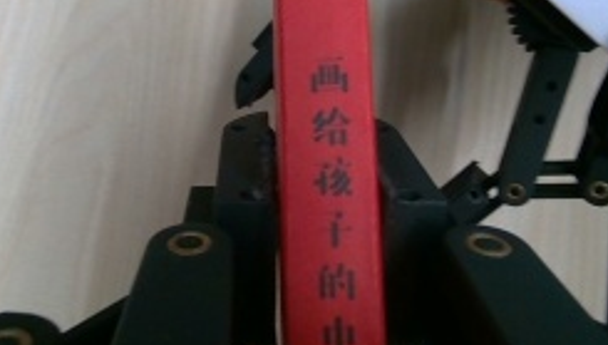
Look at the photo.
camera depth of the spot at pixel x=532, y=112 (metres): 0.161
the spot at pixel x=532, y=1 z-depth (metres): 0.145
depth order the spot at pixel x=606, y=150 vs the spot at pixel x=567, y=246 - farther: spot at pixel x=567, y=246
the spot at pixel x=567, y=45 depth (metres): 0.151
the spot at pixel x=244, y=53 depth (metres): 0.240
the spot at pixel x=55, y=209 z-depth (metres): 0.226
